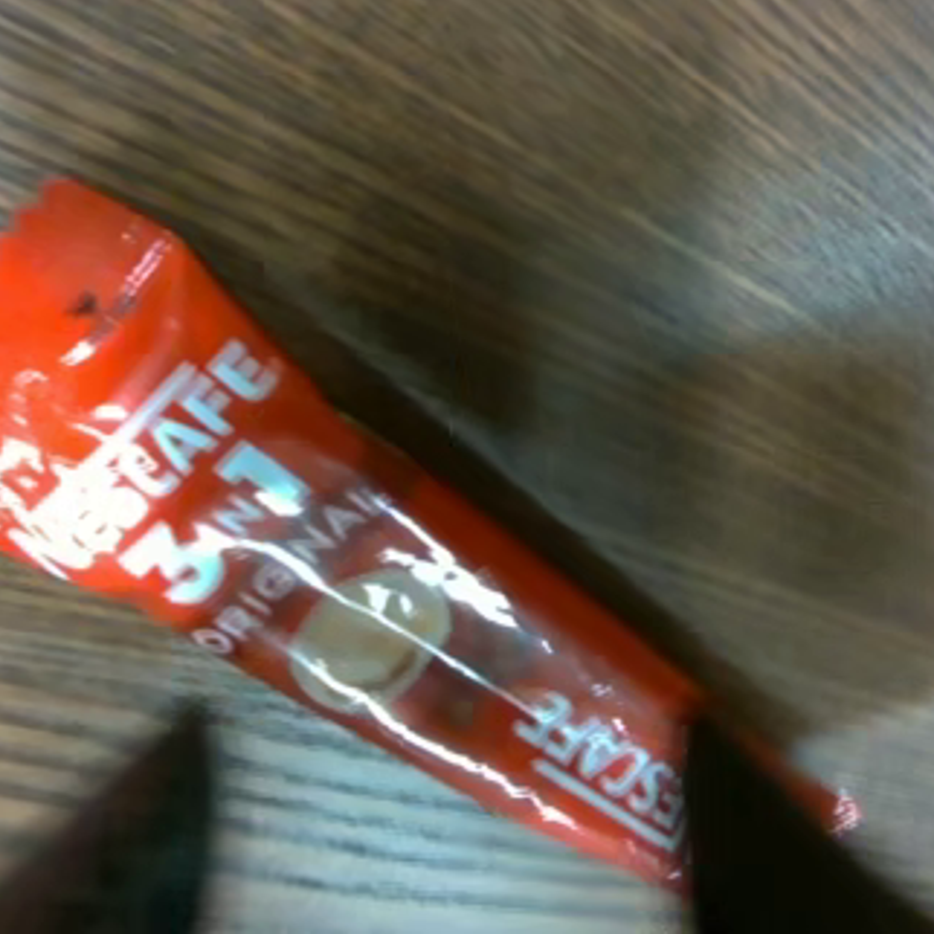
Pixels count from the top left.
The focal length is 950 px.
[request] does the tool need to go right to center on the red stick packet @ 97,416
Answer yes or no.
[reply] no
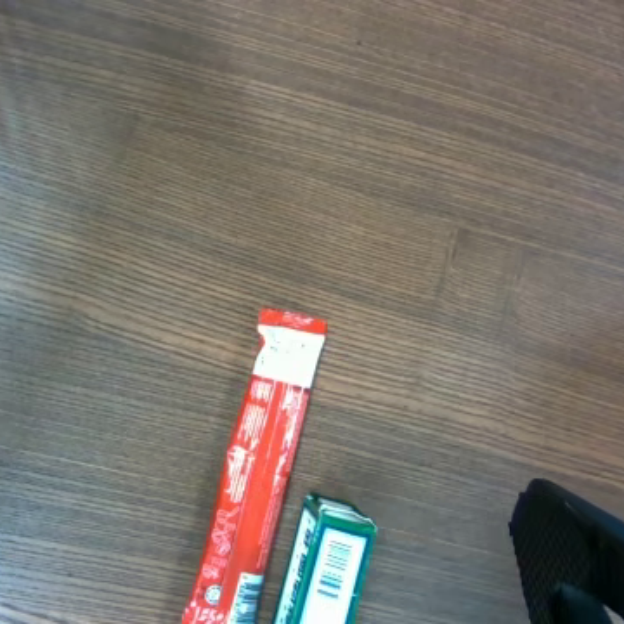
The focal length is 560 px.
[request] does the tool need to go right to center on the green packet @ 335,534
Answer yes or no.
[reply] yes
